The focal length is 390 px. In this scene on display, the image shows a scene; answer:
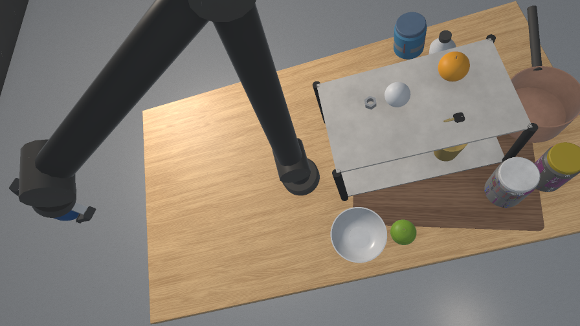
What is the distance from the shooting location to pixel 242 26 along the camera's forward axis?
0.50 meters

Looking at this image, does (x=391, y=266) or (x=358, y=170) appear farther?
(x=358, y=170)

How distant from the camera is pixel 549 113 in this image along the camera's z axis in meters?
1.02

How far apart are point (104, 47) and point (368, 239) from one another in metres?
2.11

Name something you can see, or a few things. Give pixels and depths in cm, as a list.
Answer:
- nut (370,99): 91.9 cm
- key (456,118): 86.1 cm
- ball (397,94): 85.7 cm
- jar (558,166): 84.0 cm

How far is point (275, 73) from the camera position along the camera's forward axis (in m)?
0.64

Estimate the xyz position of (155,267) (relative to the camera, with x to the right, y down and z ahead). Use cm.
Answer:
(-38.1, 29.6, 110.9)

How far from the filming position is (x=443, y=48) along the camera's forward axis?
1.01 metres

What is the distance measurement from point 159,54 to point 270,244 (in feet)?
2.24

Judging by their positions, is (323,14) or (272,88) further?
(323,14)

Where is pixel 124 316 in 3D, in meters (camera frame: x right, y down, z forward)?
(-0.736, 0.684, 1.740)

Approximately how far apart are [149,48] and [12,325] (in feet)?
6.54

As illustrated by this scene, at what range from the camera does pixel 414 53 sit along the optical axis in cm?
114.0

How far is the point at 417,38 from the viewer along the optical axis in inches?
42.63

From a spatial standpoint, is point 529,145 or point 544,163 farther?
point 529,145

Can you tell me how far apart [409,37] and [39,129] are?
7.007 ft

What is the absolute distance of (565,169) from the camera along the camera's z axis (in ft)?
2.74

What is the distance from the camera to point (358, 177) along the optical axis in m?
1.07
